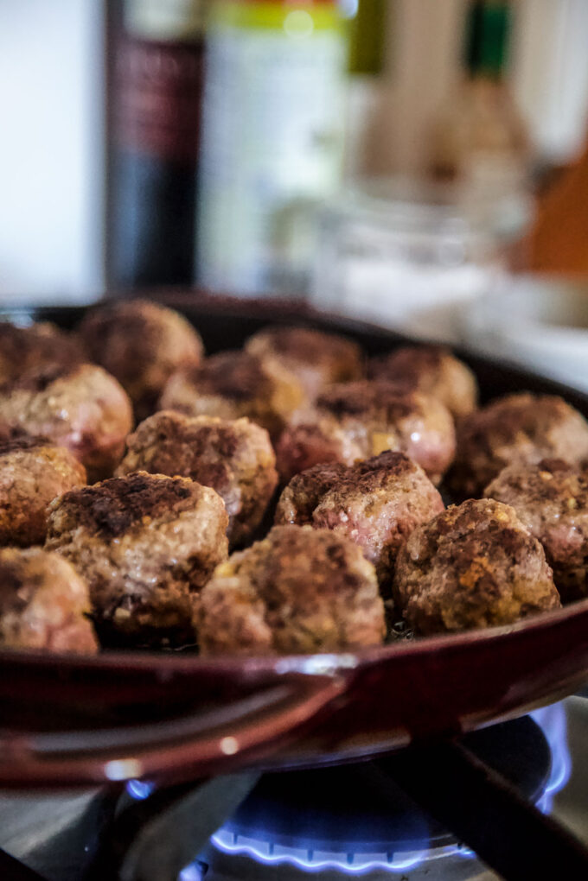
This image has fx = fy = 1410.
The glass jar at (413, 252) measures 9.9 cm across.
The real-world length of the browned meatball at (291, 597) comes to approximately 3.8 cm.
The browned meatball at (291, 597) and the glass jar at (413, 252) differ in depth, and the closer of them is the browned meatball.
